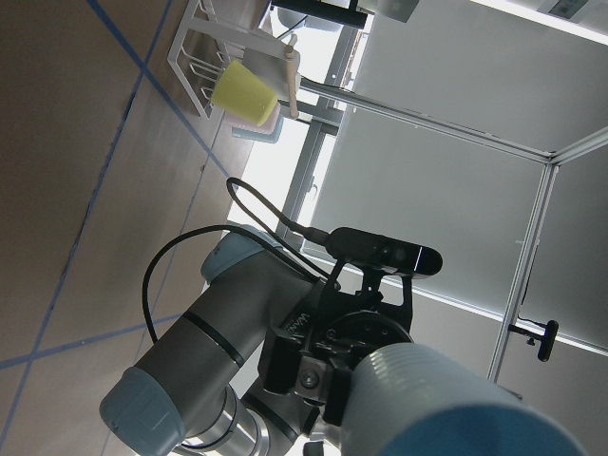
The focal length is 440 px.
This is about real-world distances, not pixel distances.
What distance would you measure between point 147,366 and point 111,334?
1.280 ft

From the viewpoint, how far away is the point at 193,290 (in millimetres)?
1248

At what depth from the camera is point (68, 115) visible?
18.53 inches

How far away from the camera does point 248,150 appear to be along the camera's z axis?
1358 millimetres

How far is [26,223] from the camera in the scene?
1.500 feet

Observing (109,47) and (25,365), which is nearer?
(109,47)

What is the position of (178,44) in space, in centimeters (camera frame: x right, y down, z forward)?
(-18.7, -27.5, 65.2)

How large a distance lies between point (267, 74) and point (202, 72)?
0.430ft

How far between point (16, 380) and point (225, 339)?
292 mm

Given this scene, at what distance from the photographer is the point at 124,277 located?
75.2 cm

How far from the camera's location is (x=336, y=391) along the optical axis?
7.75 inches

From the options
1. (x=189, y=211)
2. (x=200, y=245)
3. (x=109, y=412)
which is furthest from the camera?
(x=200, y=245)

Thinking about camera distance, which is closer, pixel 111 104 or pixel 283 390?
pixel 283 390

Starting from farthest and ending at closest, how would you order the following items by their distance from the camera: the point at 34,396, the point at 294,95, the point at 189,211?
the point at 189,211, the point at 294,95, the point at 34,396

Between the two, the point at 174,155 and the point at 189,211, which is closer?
the point at 174,155

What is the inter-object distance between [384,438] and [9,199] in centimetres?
43.0

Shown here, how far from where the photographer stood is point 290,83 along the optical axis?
72.6cm

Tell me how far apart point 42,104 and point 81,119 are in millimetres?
67

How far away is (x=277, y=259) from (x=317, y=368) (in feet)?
0.935

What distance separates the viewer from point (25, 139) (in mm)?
417

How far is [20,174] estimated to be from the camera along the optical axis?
42.7cm

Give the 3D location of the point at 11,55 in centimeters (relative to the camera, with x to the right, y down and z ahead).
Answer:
(-24.7, -14.8, 37.1)

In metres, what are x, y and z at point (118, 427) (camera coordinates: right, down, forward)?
(-0.171, 0.181, 0.406)
